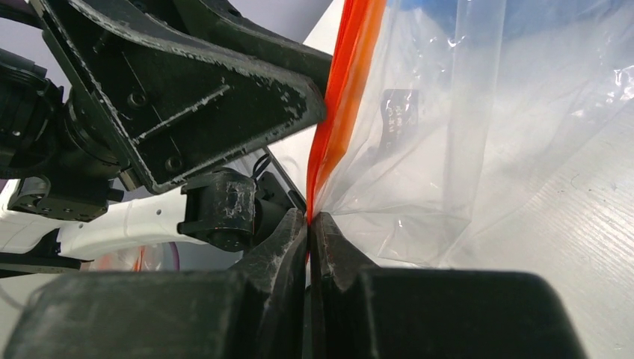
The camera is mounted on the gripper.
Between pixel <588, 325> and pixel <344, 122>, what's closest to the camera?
pixel <344, 122>
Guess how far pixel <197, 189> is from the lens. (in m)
0.365
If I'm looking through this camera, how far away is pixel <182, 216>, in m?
0.360
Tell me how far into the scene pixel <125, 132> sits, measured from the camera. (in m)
0.131
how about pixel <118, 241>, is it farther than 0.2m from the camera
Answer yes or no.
yes
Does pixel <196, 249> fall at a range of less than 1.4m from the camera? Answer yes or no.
yes
